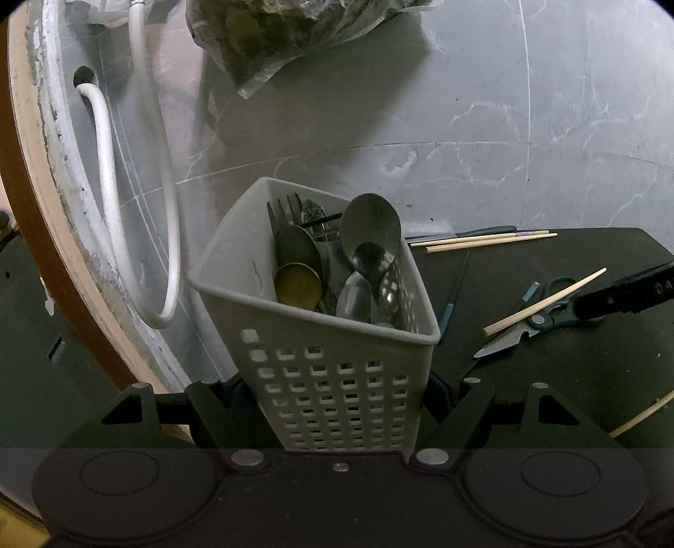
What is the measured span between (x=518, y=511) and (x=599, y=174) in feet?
1.86

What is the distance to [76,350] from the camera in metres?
0.59

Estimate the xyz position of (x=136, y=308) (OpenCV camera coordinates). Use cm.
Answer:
(-22.0, 2.0, 28.8)

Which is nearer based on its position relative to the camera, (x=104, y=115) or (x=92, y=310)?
(x=104, y=115)

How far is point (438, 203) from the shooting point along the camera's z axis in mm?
425

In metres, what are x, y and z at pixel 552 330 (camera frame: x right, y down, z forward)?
(0.215, 0.042, 0.266)

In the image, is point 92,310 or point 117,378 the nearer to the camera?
point 92,310

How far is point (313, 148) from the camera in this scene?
1.263ft

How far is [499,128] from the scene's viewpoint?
354 mm

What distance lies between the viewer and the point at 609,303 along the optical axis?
6.10 inches

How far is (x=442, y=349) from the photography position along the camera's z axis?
0.28 metres

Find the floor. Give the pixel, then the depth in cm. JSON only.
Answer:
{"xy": [506, 126], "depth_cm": 35.1}

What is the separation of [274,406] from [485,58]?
1.463 feet

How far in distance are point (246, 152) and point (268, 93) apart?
0.09m

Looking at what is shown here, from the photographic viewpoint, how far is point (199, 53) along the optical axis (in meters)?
0.30

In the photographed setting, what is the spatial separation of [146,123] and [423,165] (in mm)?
403

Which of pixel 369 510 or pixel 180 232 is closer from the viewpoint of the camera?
pixel 369 510

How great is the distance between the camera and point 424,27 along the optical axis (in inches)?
11.06
